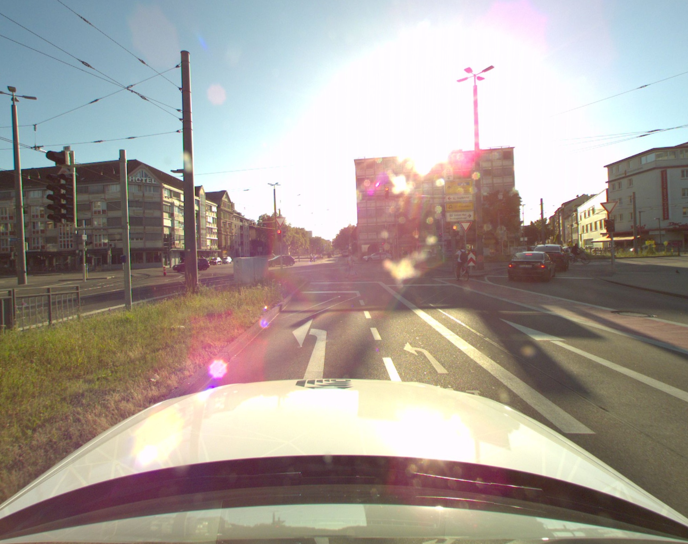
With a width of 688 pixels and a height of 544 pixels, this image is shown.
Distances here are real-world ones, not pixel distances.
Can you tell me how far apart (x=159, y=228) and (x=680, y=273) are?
2700 inches

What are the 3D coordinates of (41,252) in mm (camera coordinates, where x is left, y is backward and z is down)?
(57279, -59190, -3601)

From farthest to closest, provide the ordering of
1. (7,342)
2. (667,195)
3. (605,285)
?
(667,195)
(605,285)
(7,342)

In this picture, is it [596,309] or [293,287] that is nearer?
[596,309]

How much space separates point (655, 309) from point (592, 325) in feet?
11.5

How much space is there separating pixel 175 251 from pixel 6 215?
105 feet

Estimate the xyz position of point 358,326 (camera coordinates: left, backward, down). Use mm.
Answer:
(-266, -7114, 1097)

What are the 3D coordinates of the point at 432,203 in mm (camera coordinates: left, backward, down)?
(-16441, -64542, -12933)

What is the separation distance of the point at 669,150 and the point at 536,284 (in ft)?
197

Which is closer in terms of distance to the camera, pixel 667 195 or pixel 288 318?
pixel 288 318

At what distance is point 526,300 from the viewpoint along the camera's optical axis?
10.8 meters

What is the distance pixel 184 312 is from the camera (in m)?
8.49

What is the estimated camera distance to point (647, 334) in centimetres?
647

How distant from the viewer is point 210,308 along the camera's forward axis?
28.8 feet

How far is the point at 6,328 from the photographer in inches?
213

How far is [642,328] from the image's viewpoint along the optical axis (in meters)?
6.96

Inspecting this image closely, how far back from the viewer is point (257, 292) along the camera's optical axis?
9489 mm

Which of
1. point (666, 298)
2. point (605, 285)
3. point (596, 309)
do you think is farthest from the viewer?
point (605, 285)

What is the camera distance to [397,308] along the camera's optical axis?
926cm

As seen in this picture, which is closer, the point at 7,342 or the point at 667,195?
the point at 7,342

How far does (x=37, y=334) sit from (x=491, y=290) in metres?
13.3

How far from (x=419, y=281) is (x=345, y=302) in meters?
7.89

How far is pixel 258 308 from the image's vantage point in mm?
8317
